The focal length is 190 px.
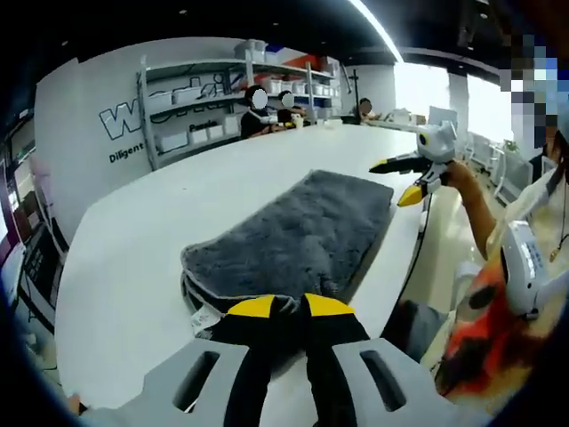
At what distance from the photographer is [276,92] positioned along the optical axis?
2.684m

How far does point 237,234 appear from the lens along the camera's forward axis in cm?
25.2

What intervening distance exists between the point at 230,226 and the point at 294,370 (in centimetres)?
26.0

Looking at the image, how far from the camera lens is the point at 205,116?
2481 millimetres

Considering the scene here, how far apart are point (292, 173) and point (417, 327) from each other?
0.532 m

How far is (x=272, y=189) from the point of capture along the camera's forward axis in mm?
454

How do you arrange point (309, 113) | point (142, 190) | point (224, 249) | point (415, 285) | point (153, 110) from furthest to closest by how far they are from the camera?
point (309, 113) > point (153, 110) > point (415, 285) > point (142, 190) > point (224, 249)

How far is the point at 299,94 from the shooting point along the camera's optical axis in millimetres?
3085

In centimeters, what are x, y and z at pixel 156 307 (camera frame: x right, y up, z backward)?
(-17.0, -12.2, -17.9)

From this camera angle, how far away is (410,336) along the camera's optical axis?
291 mm

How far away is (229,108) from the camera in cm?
273.7

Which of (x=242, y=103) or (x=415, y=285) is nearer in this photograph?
(x=415, y=285)

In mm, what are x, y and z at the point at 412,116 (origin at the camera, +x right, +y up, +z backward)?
(2414, 1868, -2715)

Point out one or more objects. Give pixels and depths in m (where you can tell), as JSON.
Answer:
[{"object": "grey fluffy towel", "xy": [302, 231], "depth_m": 0.245}, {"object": "white table", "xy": [125, 240]}]

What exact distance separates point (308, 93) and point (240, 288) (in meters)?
3.958

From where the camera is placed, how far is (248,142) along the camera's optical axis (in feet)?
3.718

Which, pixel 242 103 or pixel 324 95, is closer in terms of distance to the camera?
pixel 242 103

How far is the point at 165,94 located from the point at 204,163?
1.909 meters
